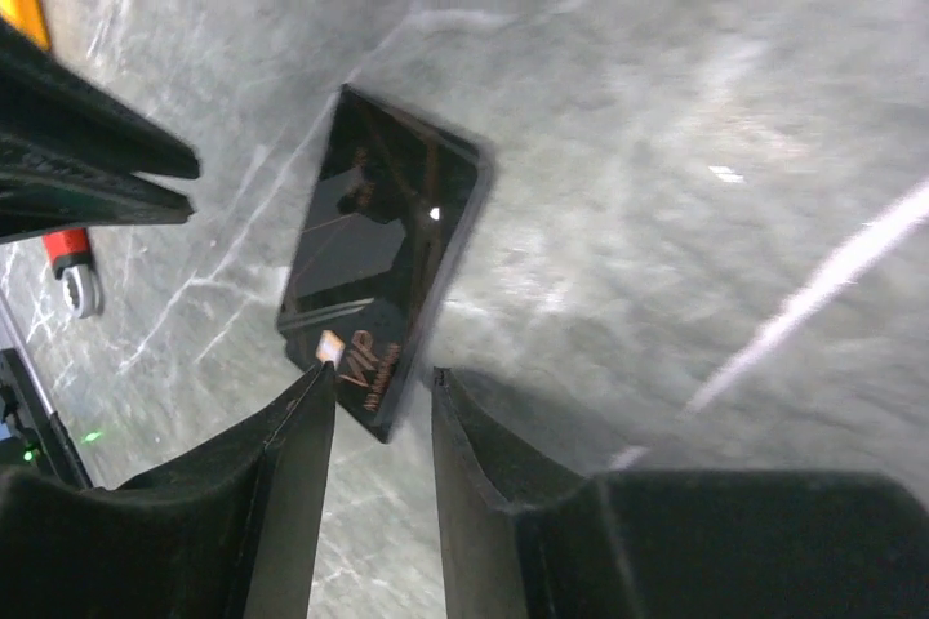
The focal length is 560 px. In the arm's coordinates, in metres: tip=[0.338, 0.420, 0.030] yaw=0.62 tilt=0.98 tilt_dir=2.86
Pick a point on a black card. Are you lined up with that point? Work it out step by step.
Black card: pixel (405, 174)
Going straight down, the gripper lands at: (413, 367)
Error right in the image ≈ 0.001 m
Error up in the image ≈ 0.053 m
Image right, in the arm's axes = (cos(yaw), sin(yaw)) = (cos(0.62), sin(0.62)) = (0.814, 0.581)
Image up, in the arm's axes = (-sin(yaw), cos(yaw)) = (-0.581, 0.814)
Move = error right * image right + error up * image up = 0.001 * (0.814, 0.581) + 0.053 * (-0.581, 0.814) = (-0.030, 0.044) m
Goal = tip + move = (0.338, 0.420) + (-0.030, 0.044) = (0.308, 0.464) m
Length of the move = sqrt((-0.030)^2 + 0.044^2) = 0.053 m
Lined up (within 0.02 m)? 0.053 >= 0.02, so no
